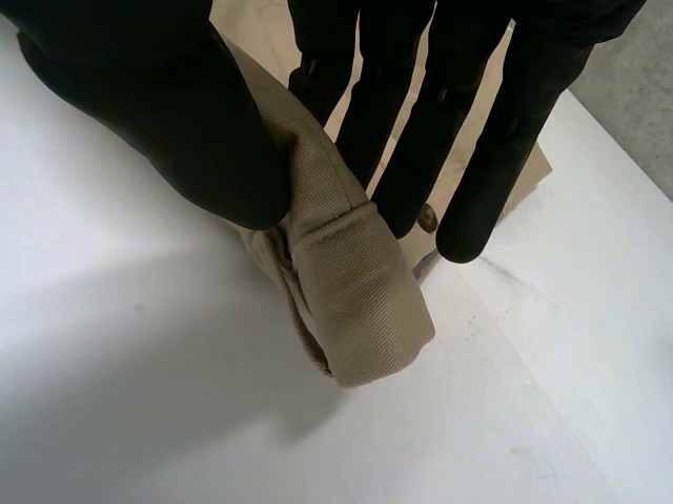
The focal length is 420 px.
Looking at this photo, what's the depth of the surface at (x=388, y=427) (inches)? 7.0 inches
Estimate depth: the surface at (x=128, y=434). [inches] 5.2 inches
What is the distance between the surface at (x=118, y=170) and the surface at (x=629, y=188), measured point to point (inches)? 23.4 inches
